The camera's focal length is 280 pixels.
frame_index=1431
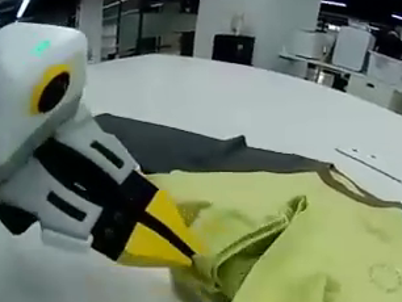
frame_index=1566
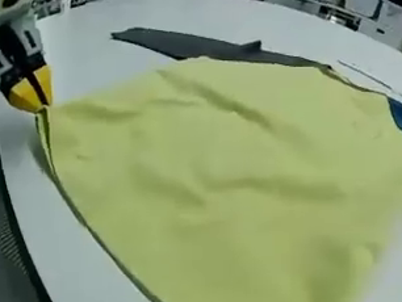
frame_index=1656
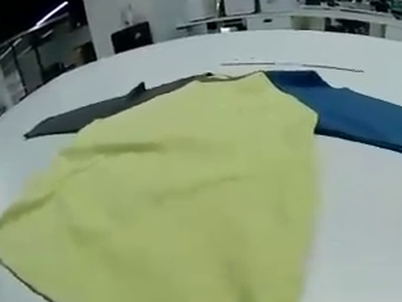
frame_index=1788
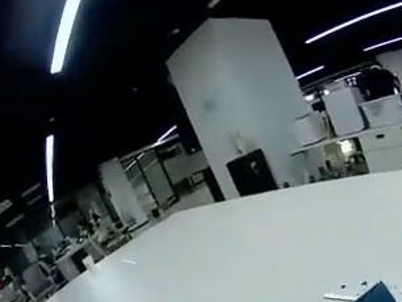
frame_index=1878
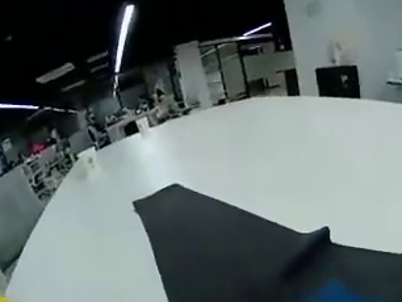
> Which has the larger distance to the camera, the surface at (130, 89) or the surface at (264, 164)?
That's the surface at (130, 89).
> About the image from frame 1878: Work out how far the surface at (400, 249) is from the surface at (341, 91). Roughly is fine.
My estimate is 2.42 meters.
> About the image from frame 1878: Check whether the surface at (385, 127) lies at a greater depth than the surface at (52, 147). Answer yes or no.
no
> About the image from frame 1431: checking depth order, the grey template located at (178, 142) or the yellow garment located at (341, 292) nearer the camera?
That would be the yellow garment.
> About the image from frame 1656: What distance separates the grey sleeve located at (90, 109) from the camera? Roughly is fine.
Estimated at 0.56 meters.
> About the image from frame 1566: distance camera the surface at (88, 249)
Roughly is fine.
The camera is 0.16 meters from the surface at (88, 249).
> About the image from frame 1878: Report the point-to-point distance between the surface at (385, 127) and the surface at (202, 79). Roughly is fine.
About 5.49 meters apart.
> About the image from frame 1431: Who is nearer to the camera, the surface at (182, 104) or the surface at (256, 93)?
The surface at (182, 104) is closer to the camera.
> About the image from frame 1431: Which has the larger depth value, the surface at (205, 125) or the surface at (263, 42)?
That's the surface at (263, 42).
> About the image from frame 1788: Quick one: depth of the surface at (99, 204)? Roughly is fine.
It's roughly 6.03 meters from the lens.
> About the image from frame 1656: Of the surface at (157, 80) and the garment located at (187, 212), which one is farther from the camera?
The surface at (157, 80).
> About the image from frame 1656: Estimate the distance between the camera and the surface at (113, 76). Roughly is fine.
Somewhere near 0.83 meters.
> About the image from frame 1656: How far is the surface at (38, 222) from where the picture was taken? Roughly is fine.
Roughly 0.25 meters from the viewpoint.
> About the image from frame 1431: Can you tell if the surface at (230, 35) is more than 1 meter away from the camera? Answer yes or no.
yes
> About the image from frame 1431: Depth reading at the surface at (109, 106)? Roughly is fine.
0.64 meters or so.
